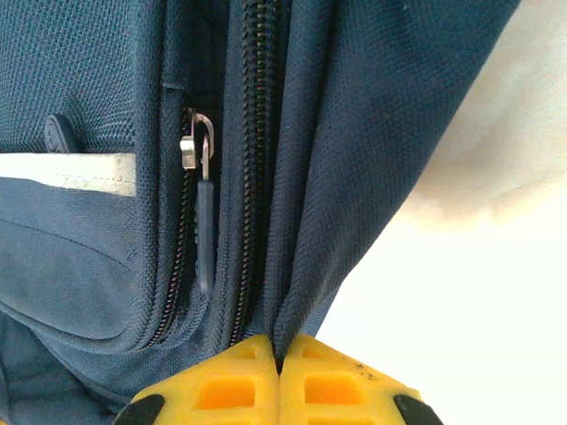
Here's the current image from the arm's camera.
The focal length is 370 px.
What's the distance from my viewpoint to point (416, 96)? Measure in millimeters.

Estimated at 85 mm.

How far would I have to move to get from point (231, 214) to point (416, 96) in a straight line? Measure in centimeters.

approx 5.5 cm

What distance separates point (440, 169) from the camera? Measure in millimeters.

It's 110 mm away.

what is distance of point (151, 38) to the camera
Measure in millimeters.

Looks like 90 mm.

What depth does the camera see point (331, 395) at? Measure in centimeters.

7.1 cm, roughly.

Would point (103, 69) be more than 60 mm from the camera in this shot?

yes

